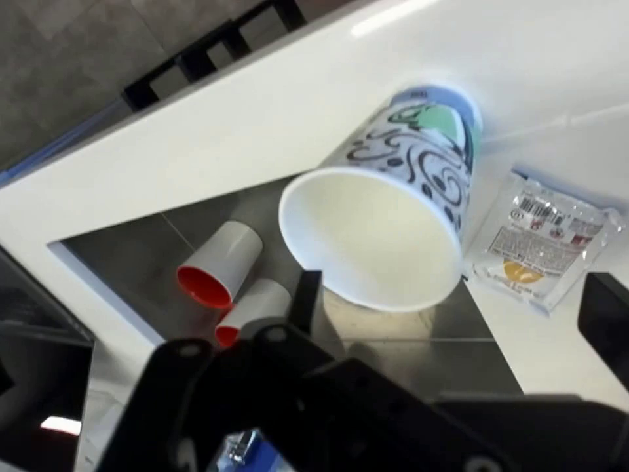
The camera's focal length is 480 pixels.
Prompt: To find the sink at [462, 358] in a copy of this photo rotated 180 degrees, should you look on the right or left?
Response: left

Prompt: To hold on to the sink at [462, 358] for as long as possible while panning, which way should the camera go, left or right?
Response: right

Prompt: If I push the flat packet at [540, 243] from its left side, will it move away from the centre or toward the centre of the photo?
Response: away from the centre

